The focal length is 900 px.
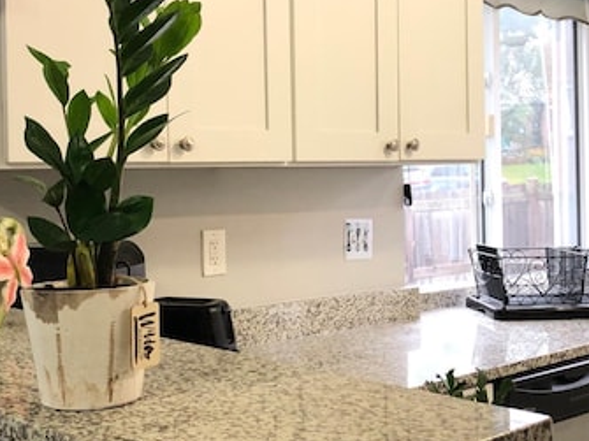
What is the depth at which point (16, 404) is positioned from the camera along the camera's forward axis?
0.96 m

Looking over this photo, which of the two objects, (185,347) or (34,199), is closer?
(185,347)

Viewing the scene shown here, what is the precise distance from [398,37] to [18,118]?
3.76ft

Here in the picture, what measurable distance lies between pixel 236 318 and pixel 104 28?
94cm

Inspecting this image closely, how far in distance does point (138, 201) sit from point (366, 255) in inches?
80.4

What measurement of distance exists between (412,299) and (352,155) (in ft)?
2.57

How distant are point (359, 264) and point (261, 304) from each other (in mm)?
433

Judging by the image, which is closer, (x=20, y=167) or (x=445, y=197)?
(x=20, y=167)

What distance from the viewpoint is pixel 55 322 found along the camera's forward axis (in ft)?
2.95

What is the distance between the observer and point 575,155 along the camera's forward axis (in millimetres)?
3886

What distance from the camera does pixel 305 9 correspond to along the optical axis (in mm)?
2234

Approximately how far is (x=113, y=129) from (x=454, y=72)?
1.85 meters

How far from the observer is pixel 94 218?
0.88 m

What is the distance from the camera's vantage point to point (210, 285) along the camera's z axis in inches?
96.6

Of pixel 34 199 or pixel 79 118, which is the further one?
pixel 34 199

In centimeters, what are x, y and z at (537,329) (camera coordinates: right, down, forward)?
(73, 33, 276)

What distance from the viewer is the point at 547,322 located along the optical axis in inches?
113

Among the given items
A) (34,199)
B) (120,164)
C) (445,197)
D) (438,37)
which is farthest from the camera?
(445,197)

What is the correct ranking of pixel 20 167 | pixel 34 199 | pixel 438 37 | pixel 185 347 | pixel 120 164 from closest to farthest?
1. pixel 120 164
2. pixel 185 347
3. pixel 20 167
4. pixel 34 199
5. pixel 438 37

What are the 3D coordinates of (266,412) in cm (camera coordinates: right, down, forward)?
(-3, 20, 93)

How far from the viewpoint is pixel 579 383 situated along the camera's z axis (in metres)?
2.49

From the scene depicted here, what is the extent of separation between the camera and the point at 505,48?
3.55 m

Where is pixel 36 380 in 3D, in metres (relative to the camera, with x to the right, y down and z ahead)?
(-0.31, 0.19, 1.07)
